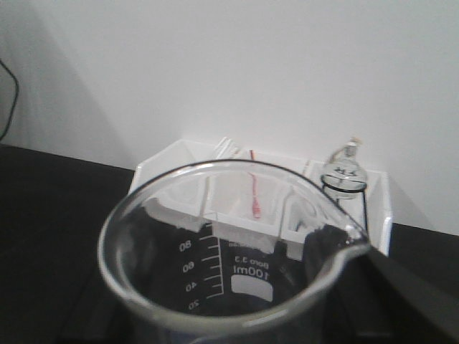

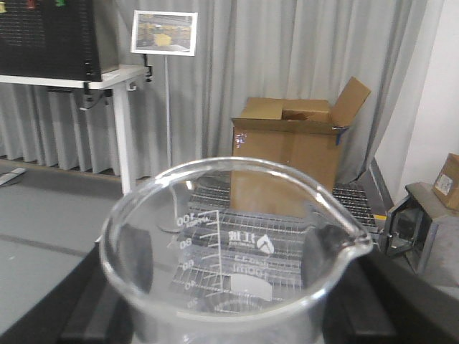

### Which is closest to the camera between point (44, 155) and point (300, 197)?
point (300, 197)

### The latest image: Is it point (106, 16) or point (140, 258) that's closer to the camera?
point (140, 258)

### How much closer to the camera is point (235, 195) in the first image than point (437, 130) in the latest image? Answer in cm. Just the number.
182.0

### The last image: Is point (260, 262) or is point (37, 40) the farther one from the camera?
point (37, 40)

